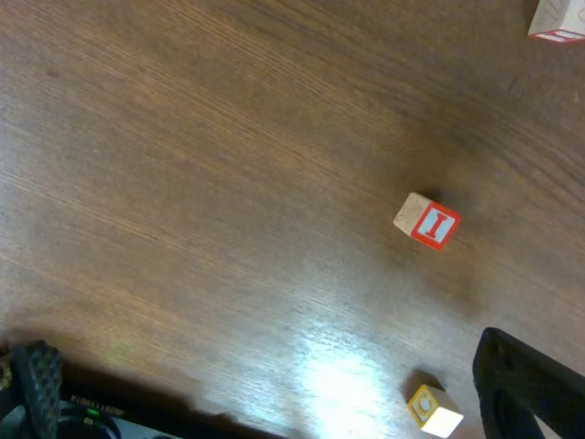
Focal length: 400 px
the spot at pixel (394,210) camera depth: 0.33 meters
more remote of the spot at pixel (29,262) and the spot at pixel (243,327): The spot at pixel (243,327)
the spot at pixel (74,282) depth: 0.30 meters
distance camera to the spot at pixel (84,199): 0.28 meters
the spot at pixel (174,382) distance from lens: 0.34 meters
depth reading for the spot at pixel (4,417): 0.07 meters
